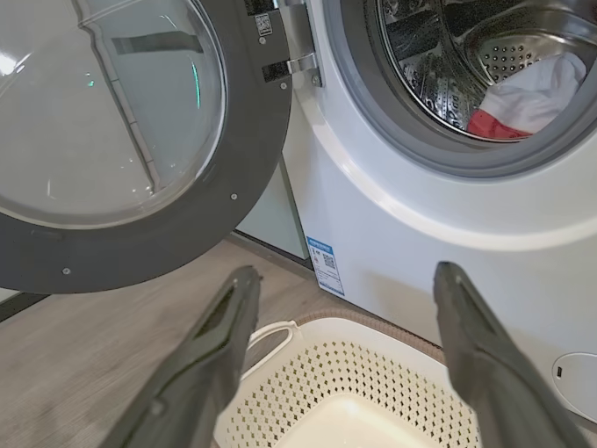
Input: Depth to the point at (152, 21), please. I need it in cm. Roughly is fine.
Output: 44 centimeters or so.
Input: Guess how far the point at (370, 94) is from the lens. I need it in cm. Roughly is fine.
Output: Around 50 centimeters.
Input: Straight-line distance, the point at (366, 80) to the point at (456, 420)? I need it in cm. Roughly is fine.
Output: approx 40 centimeters
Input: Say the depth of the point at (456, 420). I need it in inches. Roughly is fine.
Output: It's about 18 inches away.
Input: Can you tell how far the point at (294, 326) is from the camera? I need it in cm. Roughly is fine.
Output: I'd estimate 56 centimeters.
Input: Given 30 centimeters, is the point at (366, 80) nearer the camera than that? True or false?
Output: False
